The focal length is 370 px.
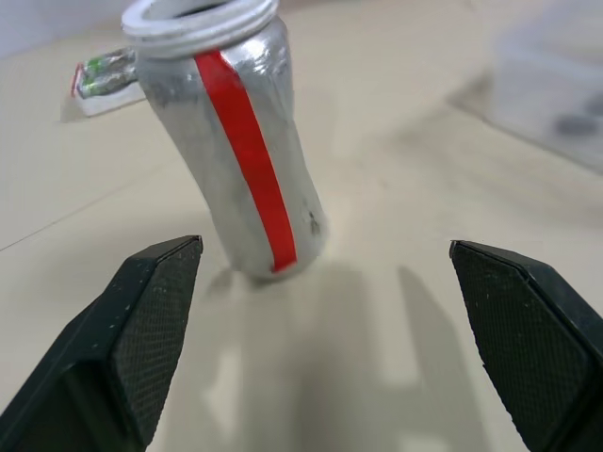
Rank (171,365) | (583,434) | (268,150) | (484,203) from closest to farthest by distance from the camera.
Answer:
(583,434) < (171,365) < (268,150) < (484,203)

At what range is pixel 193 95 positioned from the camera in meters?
0.10

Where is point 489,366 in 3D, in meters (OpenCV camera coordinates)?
(0.043, 0.032, 0.083)

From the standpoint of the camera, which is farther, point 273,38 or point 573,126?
point 573,126

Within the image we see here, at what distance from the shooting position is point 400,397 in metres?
0.12

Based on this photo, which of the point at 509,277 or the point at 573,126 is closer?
the point at 509,277

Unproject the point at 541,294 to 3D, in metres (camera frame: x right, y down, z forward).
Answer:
(0.045, 0.013, 0.068)

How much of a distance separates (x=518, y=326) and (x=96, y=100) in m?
0.37

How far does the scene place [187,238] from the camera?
9.7 centimetres

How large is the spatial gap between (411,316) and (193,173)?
0.10 metres

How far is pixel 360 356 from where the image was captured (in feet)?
0.44

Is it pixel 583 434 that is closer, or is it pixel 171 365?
pixel 583 434

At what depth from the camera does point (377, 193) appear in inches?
7.52

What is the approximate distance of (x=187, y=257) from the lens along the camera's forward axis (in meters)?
0.09

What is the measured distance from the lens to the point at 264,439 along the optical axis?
121mm

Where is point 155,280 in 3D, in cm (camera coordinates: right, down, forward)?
(-2.8, 1.1, 7.3)

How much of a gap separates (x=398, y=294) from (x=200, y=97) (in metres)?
0.10

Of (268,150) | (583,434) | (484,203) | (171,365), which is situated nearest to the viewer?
(583,434)

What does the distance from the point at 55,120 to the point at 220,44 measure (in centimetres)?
33.4

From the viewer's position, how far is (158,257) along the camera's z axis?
0.08 metres

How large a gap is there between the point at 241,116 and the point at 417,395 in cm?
10.4

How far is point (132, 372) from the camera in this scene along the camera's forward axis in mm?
63

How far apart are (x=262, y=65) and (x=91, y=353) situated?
80 millimetres
